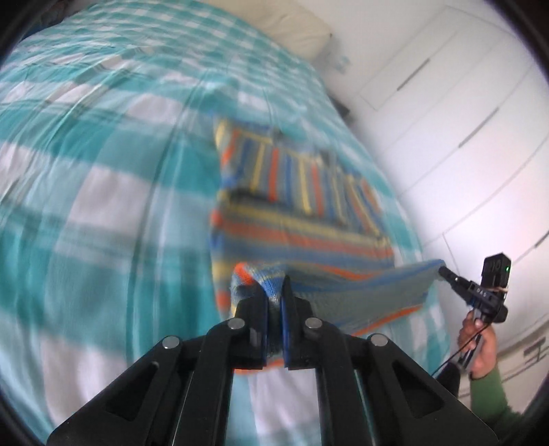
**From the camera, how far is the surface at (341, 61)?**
142.3cm

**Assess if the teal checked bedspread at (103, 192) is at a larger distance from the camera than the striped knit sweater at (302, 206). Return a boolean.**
False

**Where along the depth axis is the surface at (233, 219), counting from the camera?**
23.5cm

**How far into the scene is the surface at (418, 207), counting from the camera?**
116.2cm

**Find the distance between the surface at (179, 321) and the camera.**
14.9cm

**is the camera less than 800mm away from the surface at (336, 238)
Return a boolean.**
True

